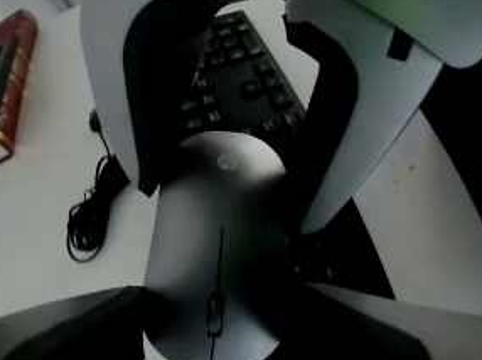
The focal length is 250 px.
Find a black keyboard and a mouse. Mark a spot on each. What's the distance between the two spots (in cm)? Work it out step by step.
Black keyboard: pixel (231, 68), depth ≈ 23.2 cm
Mouse: pixel (216, 256), depth ≈ 7.4 cm
Offset in the image plane ≈ 11.5 cm
Depth offset = 23.2 - 7.4 = 15.8 cm
Total distance = √(offset in the image plane² + depth offset²) = √(11.5² + 15.8²) = 19.5 cm
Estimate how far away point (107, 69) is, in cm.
10.2
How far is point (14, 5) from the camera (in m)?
0.559
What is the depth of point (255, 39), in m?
0.243
